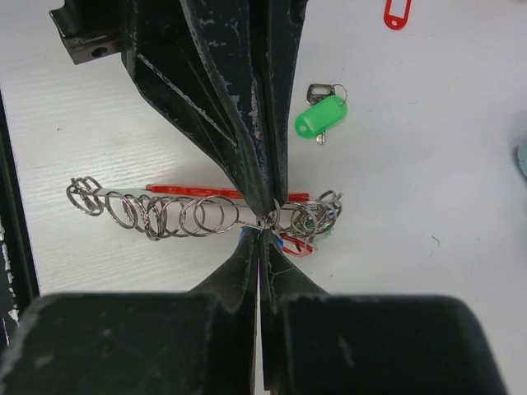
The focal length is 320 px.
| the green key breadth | 0.022 metres |
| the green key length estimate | 0.048 metres |
